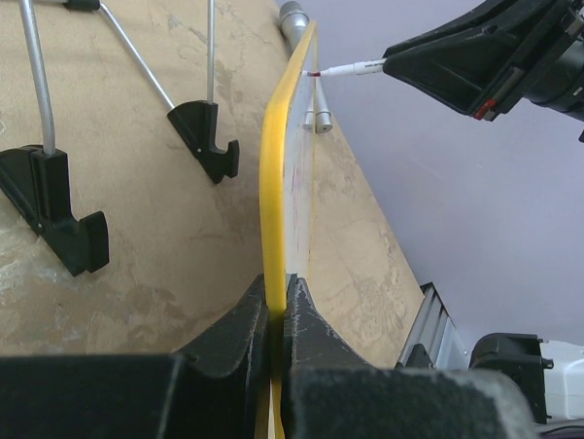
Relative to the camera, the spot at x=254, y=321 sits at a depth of 10.3 centimeters.
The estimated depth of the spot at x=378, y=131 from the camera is 66.8 centimeters.
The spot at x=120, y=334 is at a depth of 21.4 centimeters.
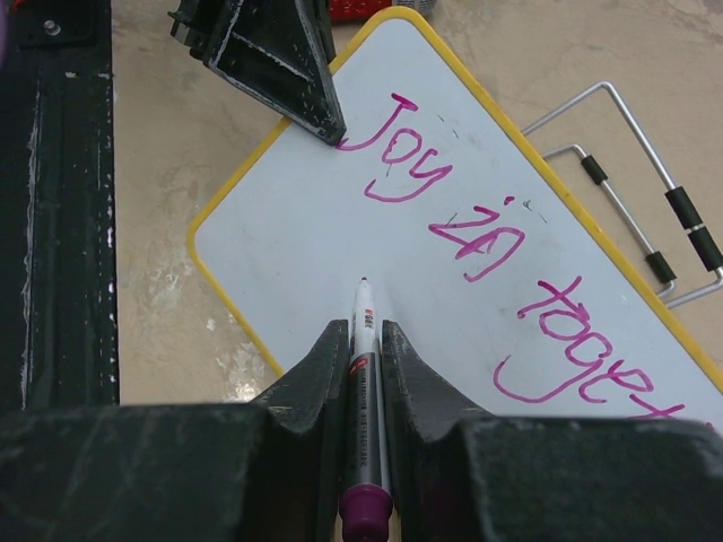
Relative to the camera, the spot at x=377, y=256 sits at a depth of 25.7 centimeters.
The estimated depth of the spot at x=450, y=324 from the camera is 24.8 centimeters.
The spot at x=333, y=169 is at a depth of 25.7 centimeters.
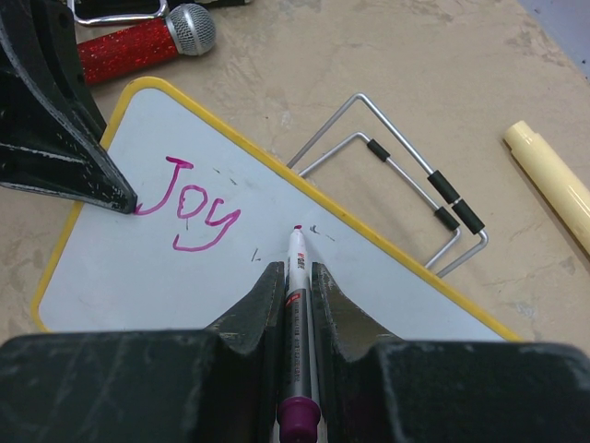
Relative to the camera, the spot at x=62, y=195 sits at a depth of 20.9 centimeters.
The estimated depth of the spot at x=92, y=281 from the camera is 23.8 centimeters.
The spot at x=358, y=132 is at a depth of 38.9 centimeters.
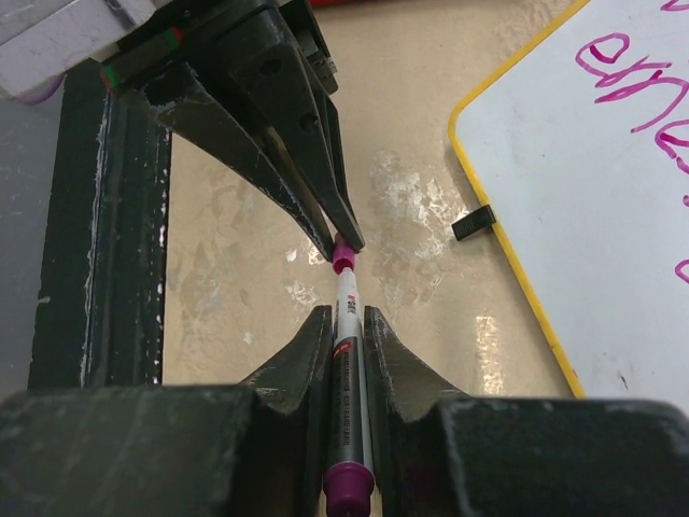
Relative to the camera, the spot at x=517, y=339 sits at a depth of 28.5 centimeters.
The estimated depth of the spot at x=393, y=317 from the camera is 30.3 centimeters.
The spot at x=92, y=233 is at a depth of 35.5 centimeters.
